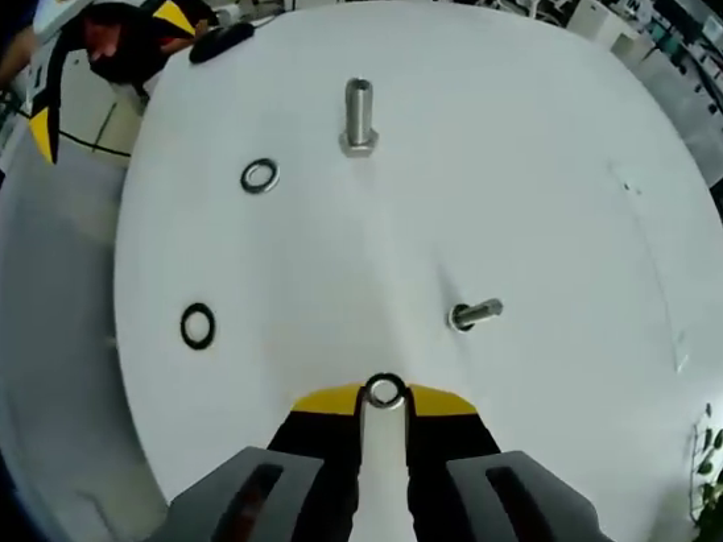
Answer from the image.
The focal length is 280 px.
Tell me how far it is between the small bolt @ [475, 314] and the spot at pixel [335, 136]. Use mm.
Just about 187 millimetres.
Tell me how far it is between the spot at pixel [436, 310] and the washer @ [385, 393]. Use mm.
Just about 80 millimetres.
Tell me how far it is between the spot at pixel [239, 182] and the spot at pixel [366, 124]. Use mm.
Just about 116 millimetres.
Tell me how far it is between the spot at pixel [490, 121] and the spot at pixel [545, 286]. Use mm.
Just about 176 millimetres.
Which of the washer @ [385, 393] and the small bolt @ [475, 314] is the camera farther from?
The more distant is the small bolt.
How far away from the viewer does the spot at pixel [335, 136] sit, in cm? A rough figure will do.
The camera is 23 centimetres from the spot at pixel [335, 136].
